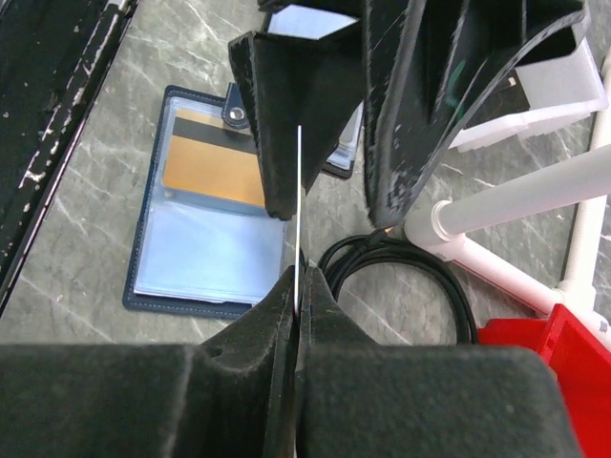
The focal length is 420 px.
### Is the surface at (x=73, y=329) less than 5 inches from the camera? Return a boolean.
False

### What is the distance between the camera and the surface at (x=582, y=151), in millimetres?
479 millimetres

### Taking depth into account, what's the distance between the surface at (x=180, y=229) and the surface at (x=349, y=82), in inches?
6.1 inches

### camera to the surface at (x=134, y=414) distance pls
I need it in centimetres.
3.0 centimetres

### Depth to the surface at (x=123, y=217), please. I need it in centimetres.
28.4 centimetres

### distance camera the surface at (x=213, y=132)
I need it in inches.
11.5 inches

